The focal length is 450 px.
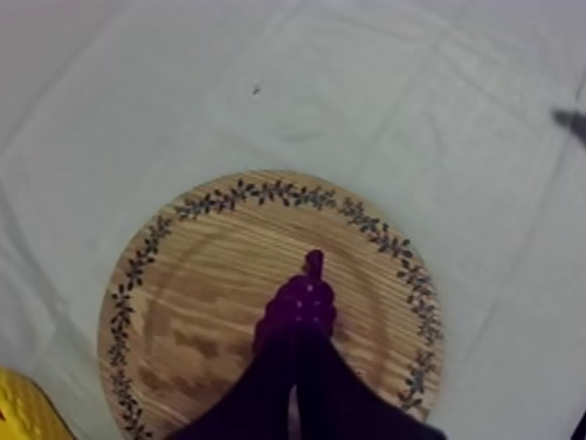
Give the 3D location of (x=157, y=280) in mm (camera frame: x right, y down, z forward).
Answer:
(-138, 61, 446)

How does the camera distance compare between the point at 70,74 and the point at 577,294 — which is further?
the point at 70,74

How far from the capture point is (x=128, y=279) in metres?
0.45

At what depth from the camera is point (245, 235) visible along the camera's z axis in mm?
445

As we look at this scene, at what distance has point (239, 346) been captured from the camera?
1.367 feet

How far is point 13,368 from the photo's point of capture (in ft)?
1.45

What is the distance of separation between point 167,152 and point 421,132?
0.906 feet

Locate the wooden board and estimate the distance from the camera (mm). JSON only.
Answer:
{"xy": [183, 281], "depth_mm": 443}

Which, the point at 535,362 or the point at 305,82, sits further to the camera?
the point at 305,82

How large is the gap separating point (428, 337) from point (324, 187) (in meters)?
0.17

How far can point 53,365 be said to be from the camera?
0.44m

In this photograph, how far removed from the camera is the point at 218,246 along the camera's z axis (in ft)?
1.47

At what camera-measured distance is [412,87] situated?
18.06 inches

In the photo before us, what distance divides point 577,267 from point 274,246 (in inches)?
11.95

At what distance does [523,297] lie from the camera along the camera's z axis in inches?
15.05

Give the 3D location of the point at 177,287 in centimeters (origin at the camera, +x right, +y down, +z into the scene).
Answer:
(-11.6, 6.8, 44.2)

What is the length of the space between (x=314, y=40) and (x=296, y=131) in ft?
0.40

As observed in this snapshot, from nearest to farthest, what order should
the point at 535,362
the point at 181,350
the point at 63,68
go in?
the point at 535,362, the point at 181,350, the point at 63,68
